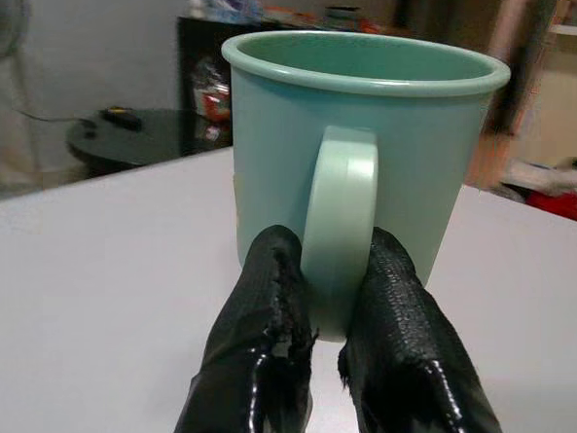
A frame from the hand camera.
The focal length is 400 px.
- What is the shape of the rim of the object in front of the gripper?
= Round.
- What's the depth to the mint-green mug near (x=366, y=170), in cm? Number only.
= 8
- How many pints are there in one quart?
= Two pints.
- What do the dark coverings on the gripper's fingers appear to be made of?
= Possibly rubber or tape.
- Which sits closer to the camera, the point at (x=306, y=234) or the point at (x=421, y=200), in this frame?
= point at (x=306, y=234)
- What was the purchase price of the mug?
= The photo does not show that.
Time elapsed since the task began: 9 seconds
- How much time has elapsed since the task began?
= Nine seconds have elapsed since the task began.
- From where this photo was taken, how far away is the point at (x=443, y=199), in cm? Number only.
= 12
